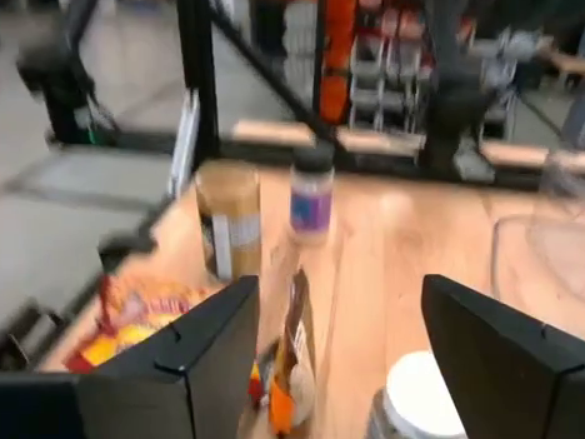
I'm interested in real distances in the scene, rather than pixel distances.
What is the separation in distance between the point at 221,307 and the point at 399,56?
7.469ft

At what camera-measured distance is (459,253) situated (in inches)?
18.39

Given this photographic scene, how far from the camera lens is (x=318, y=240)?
46.8 cm

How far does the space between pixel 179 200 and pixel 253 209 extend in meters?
0.216

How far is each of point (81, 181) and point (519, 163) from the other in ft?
7.456

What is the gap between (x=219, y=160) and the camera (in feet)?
2.131

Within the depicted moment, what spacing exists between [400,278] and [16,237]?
1955 millimetres

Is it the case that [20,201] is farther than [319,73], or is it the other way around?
[319,73]

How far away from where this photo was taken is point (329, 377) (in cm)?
32.5

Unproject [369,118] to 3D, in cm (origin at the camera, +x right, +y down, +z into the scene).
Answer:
(43.4, -56.9, 224.4)

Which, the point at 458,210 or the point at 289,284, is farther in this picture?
the point at 458,210

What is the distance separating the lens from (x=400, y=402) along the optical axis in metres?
0.194

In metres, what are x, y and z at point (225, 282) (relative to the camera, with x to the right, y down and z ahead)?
(-0.066, 0.062, 0.401)

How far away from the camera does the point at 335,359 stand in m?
0.340

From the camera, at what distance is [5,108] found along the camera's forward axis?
323.8 cm

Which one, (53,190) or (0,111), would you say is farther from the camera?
(0,111)

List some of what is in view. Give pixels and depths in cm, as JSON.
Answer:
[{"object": "white-lidded jar", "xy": [418, 397], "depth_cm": 19.5}]

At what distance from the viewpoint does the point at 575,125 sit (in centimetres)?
235.7
